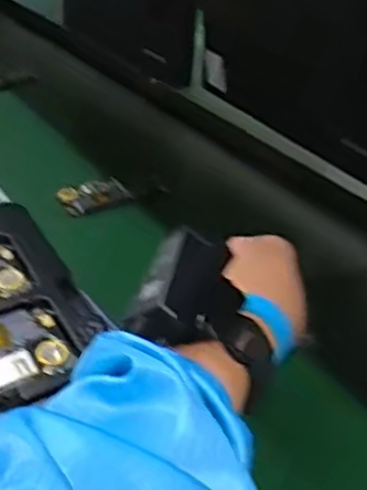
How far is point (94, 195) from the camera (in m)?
0.802
